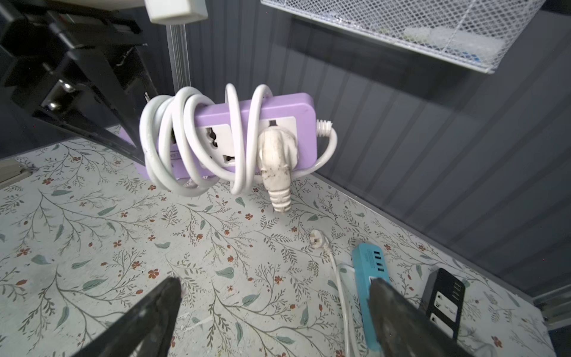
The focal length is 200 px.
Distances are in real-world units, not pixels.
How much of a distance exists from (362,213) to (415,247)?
135 mm

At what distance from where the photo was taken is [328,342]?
31.6 cm

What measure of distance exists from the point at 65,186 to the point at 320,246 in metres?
0.557

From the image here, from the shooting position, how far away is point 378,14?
320mm

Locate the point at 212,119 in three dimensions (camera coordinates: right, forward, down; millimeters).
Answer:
(-47, 145, -37)

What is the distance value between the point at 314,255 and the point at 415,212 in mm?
310

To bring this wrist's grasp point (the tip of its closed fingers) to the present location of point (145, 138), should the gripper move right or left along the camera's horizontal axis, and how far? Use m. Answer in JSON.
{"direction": "left", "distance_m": 0.090}

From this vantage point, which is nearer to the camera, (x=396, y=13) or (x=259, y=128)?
(x=259, y=128)

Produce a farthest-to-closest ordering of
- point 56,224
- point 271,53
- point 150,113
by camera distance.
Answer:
point 271,53
point 56,224
point 150,113

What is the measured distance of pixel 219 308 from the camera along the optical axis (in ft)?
1.059

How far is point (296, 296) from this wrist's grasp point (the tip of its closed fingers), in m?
0.303

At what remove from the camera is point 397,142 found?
47.5 cm

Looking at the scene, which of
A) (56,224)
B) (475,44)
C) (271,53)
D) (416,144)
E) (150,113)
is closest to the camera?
(150,113)

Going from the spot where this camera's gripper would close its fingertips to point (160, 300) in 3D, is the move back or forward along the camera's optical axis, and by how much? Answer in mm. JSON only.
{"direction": "back", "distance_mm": 19}

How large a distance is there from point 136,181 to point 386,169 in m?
0.613

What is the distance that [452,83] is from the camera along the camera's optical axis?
0.376 meters

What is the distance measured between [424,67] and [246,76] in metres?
0.470

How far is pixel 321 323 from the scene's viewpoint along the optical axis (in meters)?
0.333

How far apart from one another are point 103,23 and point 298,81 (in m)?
0.463

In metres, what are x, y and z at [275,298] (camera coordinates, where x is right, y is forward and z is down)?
(-0.002, 0.347, 0.199)

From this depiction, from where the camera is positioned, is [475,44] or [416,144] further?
[416,144]

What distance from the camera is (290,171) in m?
0.131

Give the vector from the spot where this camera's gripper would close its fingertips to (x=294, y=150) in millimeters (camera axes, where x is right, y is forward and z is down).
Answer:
(12, 43, -66)

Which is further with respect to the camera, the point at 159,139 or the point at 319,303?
the point at 319,303

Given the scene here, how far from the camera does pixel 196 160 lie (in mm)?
150

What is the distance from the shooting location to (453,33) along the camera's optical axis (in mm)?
279

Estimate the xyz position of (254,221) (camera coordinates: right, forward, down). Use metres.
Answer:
(-0.050, 0.450, 0.096)
